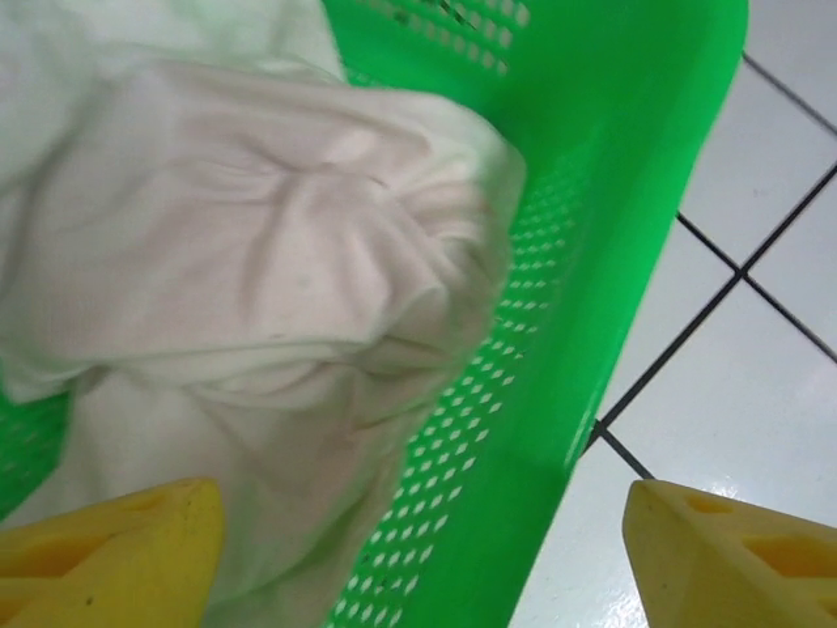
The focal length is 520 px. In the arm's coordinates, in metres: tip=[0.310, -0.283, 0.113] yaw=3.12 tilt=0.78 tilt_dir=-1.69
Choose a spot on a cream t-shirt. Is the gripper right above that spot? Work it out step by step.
Cream t-shirt: at (262, 262)
Spot straight below the gripper: (402, 497)
Error right in the image ≈ -0.044 m
Error up in the image ≈ 0.068 m
Image right, in the arm's axes = (cos(yaw), sin(yaw)) = (cos(3.12), sin(3.12)) = (-1.000, 0.022)
Image up, in the arm's axes = (-sin(yaw), cos(yaw)) = (-0.022, -1.000)
Move = error right × image right + error up × image up = -0.044 × (-1.000, 0.022) + 0.068 × (-0.022, -1.000) = (0.043, -0.069) m
New position = tip + move = (0.310, -0.283) + (0.043, -0.069) = (0.353, -0.352) m
Distance to move = √(0.043² + (-0.069)²) = 0.081 m
Lined up (within 0.02 m)? 0.081 ≥ 0.02, so no
